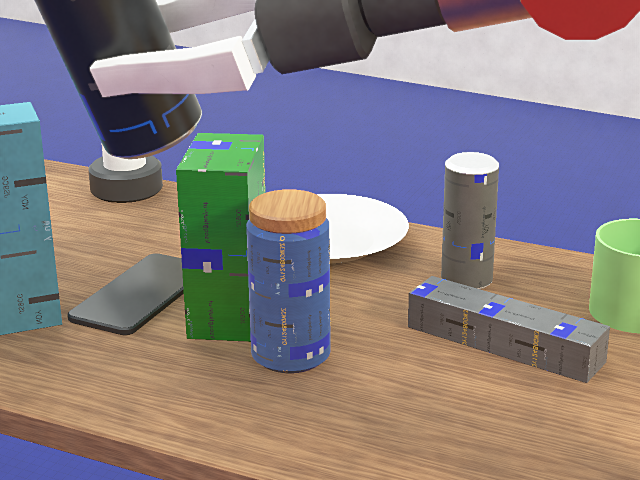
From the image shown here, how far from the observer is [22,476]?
98.81 inches

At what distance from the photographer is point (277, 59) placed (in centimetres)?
67.4

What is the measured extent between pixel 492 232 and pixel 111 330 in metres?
0.387

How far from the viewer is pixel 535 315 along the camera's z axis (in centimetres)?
110.2

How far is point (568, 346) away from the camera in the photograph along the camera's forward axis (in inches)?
41.91

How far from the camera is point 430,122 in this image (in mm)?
4506

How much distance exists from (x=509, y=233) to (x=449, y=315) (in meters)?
2.505

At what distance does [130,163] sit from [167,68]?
788mm

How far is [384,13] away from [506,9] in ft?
0.218

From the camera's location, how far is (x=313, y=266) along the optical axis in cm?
104.5

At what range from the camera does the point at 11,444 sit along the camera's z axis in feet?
8.583

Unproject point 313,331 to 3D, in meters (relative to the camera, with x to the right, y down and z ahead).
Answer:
(-0.006, 0.081, 1.071)

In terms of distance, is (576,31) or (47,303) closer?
(576,31)

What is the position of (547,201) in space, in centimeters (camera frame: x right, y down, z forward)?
(71.6, -12.1, 381.1)

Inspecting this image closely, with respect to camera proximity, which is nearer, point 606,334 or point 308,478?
point 308,478

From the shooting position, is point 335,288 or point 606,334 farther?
point 335,288

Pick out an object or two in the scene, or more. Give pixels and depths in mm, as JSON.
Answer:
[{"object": "jar", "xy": [289, 280], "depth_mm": 1043}, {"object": "phone", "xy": [132, 296], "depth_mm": 1210}]

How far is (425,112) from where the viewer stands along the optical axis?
4.611 meters
